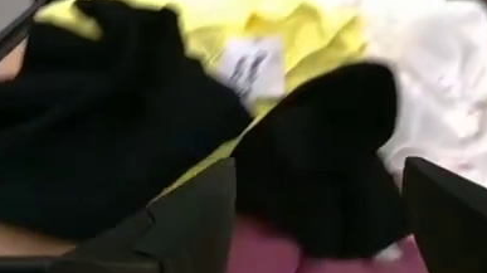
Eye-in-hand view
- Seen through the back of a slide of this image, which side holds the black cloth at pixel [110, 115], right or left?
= right
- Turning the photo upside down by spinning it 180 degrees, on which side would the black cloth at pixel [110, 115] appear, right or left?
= right
